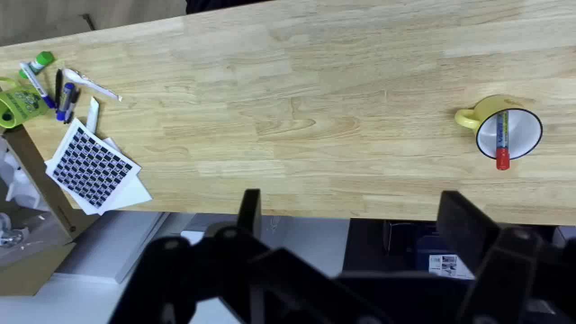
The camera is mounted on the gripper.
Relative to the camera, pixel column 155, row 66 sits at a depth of 0.758 m.
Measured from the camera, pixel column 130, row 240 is 1.733 m away.
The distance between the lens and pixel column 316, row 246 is 1.520 m.
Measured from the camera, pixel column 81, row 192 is 1.057 m away.
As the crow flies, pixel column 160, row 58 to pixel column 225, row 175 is 0.322 m.
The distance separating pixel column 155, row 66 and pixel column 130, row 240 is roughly 1.273 m.
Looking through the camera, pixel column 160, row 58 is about 0.744 m away.
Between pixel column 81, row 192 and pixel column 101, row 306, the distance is 0.730 m.
